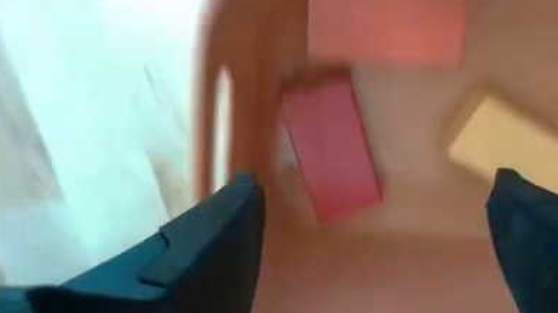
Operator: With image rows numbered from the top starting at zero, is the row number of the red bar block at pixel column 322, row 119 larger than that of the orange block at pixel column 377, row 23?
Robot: yes
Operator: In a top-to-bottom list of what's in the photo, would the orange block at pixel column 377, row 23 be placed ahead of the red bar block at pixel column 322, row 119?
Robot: yes
